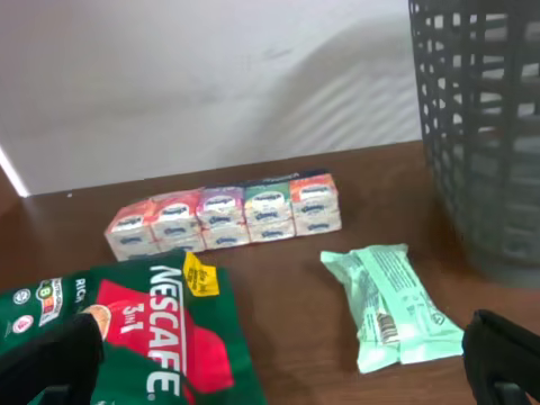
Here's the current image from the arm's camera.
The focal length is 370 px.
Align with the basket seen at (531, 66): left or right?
right
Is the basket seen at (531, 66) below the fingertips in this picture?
no
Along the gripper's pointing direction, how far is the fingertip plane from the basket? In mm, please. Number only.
150
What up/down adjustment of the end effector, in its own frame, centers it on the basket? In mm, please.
51 up
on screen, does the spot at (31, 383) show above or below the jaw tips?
below
